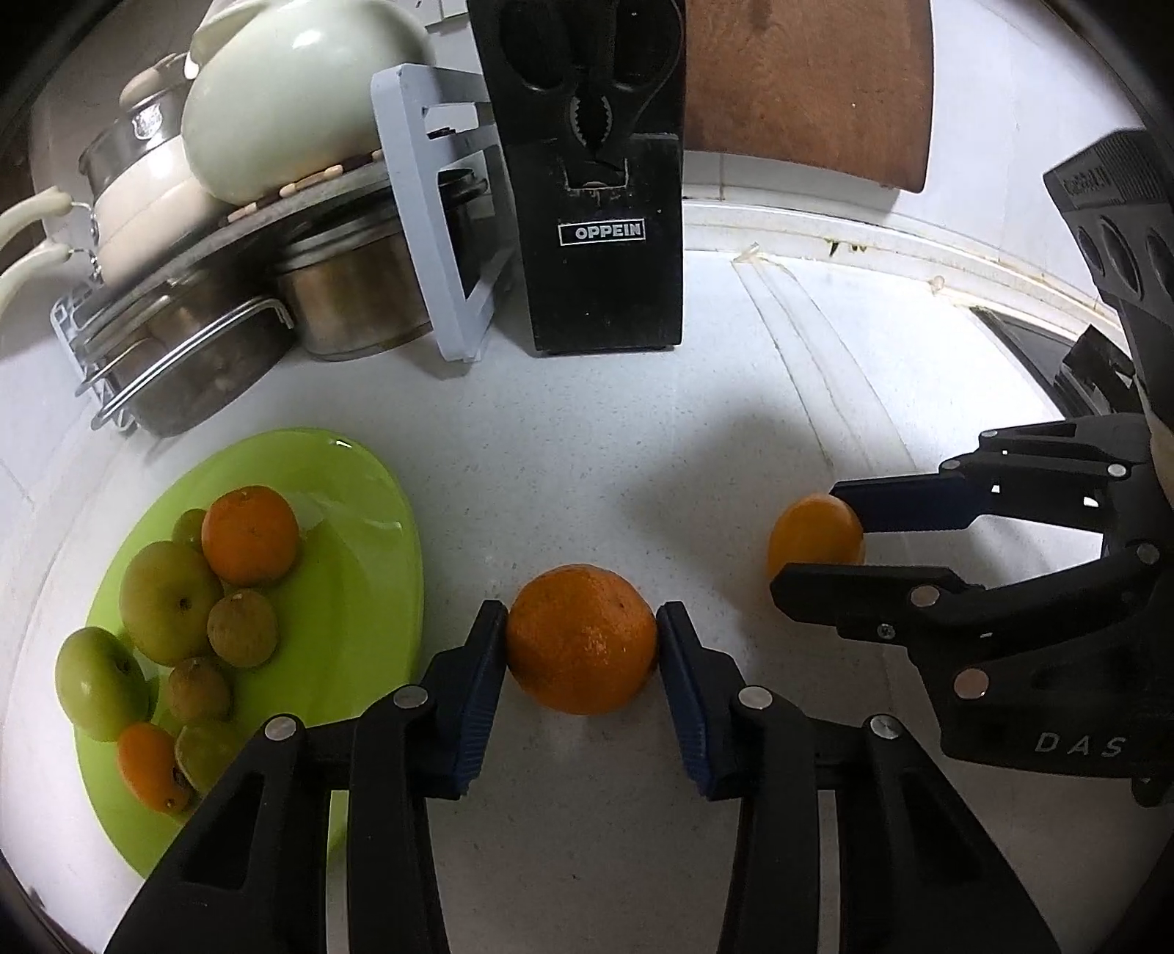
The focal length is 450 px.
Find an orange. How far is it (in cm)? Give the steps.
Pixel: (580, 630)
Edge pixels: (505, 639), (656, 639)
Apparent size = 656 - 505 = 151 px
Physical size ≈ 3.7 cm
Distance = focal length * physical size / apparent size = 450 * 3.7 / 151 = 11.0 cm
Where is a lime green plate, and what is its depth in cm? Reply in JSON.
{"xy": [348, 604], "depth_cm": 13.8}
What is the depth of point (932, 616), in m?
0.069
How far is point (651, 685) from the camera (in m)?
0.124
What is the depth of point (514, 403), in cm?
21.8
